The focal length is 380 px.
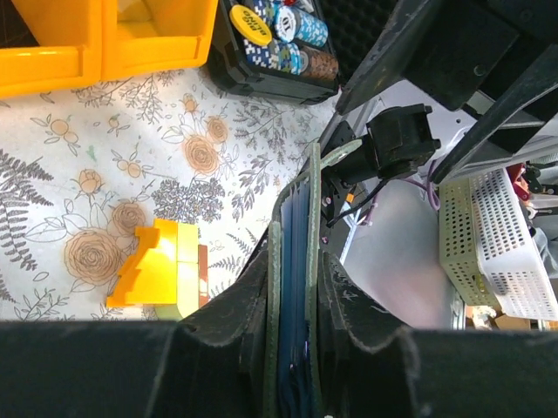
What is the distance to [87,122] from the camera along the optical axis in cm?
30.3

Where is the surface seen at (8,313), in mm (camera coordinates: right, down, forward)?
(-163, 63, 234)

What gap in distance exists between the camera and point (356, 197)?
595 millimetres

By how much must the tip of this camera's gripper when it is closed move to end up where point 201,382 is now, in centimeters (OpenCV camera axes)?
(-1.7, 0.0, -10.5)

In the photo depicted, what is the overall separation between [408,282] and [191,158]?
0.473 meters

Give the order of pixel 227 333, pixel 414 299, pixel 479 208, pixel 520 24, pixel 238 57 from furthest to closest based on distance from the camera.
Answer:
pixel 479 208 → pixel 414 299 → pixel 238 57 → pixel 520 24 → pixel 227 333

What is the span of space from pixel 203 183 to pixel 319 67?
23.0 cm

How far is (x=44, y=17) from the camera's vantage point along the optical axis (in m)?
0.271

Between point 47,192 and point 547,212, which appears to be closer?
point 47,192

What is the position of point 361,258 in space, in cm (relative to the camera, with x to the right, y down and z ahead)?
(12.6, 7.5, 56.3)

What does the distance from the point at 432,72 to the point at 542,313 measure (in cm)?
76.4

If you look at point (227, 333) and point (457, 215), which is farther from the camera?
point (457, 215)

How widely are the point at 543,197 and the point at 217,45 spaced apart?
138.5 cm

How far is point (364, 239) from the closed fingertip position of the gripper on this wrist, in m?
0.453

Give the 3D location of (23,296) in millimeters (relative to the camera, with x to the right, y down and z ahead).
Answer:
(-159, 55, 242)

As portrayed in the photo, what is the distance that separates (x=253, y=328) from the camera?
0.239ft

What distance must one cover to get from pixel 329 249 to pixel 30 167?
0.343m

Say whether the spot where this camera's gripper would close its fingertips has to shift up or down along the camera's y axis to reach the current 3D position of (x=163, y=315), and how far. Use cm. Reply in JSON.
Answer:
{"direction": "down", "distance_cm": 6.3}

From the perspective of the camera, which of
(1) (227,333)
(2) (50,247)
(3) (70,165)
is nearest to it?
(1) (227,333)

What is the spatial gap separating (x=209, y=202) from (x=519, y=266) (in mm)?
622

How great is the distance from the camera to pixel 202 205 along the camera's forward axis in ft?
1.202

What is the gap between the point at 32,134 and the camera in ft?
0.890

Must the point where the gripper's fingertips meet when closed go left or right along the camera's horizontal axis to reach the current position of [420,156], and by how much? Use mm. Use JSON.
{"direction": "right", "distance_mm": 170}

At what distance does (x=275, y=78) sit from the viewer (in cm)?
42.5

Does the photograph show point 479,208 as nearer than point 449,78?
No

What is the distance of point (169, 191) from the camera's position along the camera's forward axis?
343 millimetres

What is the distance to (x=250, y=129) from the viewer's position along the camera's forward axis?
0.450 meters
